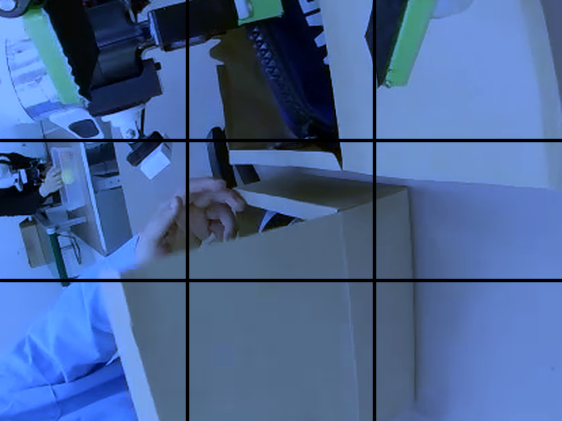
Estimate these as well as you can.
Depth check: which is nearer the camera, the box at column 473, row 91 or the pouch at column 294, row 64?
box
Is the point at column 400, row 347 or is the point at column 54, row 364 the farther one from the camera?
point at column 54, row 364
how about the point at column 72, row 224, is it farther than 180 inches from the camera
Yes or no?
No
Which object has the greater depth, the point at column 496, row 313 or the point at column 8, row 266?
point at column 8, row 266
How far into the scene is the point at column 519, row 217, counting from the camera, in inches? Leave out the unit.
14.0
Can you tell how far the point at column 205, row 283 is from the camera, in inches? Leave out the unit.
14.0
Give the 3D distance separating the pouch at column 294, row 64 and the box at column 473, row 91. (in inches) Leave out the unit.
7.3
